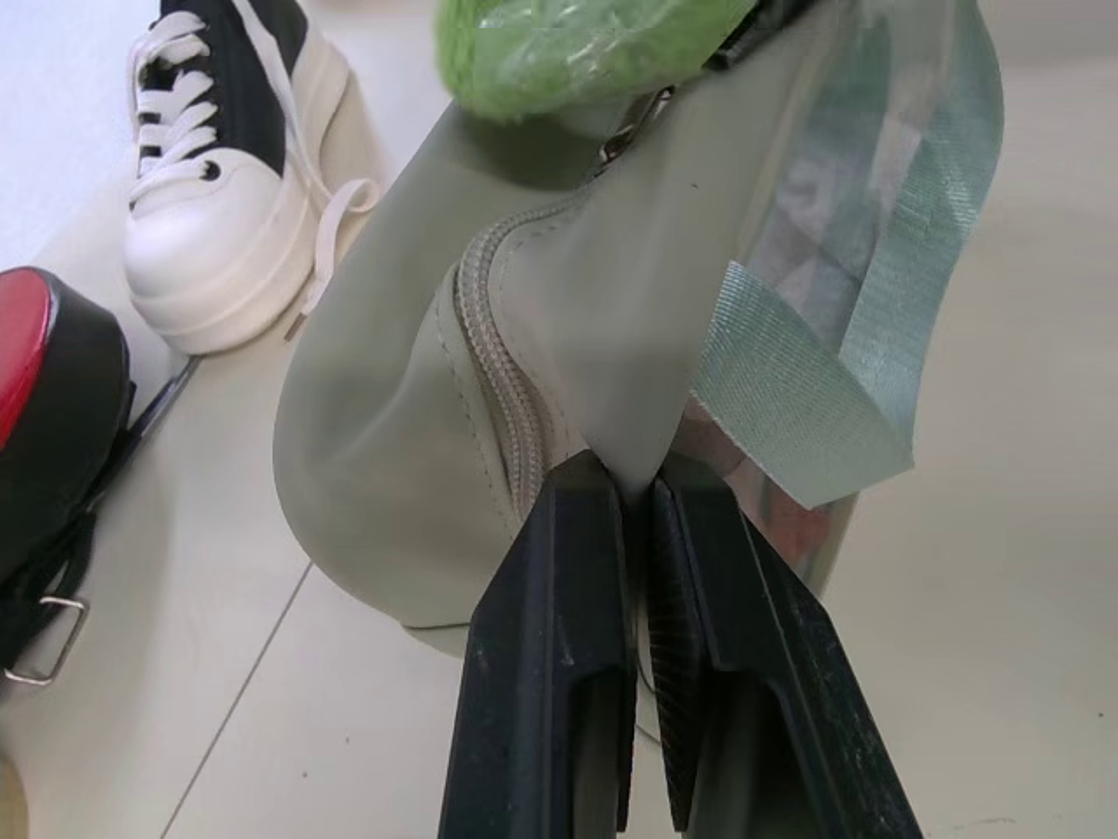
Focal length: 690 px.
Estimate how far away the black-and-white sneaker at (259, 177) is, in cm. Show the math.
Real size ≈ 12.5 cm
Edges: (135, 177), (378, 177)
Size in pixels = 378 − 135 = 243 px
Distance = focal length × real size / size in pixels = 690 × 12.5 / 243 = 35.5 cm
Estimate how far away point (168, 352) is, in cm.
37.8
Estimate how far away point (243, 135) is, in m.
0.347
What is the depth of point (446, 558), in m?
0.126
